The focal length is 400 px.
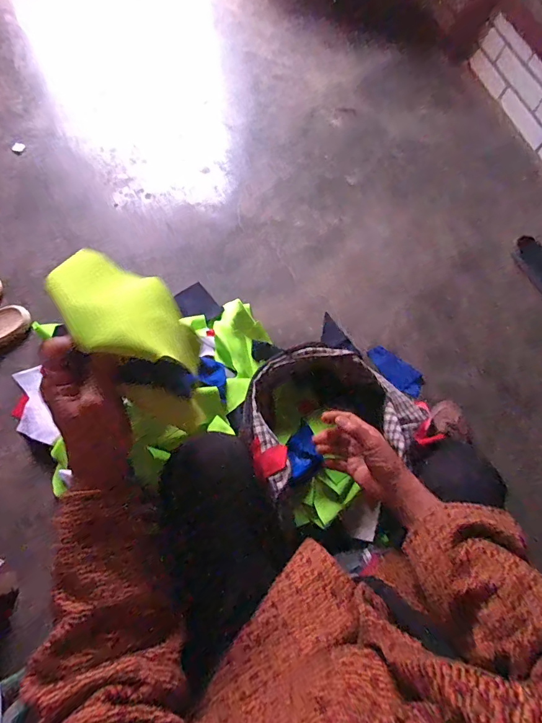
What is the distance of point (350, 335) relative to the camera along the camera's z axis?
1002mm

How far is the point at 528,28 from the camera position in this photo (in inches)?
46.25

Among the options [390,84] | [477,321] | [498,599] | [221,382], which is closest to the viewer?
[498,599]

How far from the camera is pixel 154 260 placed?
1068 millimetres

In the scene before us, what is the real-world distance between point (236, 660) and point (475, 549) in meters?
0.264

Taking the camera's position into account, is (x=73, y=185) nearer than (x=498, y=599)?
No

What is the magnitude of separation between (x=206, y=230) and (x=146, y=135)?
414mm

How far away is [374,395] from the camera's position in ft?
2.523

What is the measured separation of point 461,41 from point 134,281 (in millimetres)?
1626

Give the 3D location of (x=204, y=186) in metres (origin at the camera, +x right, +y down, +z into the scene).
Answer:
(-0.193, -0.511, 1.165)

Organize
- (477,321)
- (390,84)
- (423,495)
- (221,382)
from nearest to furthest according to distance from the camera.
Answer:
(423,495) < (221,382) < (477,321) < (390,84)

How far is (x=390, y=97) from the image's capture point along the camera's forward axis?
4.483ft

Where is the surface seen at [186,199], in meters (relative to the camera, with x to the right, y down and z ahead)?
(-0.242, -0.466, 1.146)

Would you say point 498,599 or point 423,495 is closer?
point 498,599

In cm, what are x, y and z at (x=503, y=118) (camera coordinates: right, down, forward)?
(75.9, -79.3, 129.9)

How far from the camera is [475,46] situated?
131.2 cm

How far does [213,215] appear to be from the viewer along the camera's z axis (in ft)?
3.716

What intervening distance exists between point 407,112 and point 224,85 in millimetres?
637

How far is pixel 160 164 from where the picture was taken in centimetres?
119.2

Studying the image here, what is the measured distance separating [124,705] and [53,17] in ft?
7.096

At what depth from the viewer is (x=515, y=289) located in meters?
1.072

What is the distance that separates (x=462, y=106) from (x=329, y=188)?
606mm
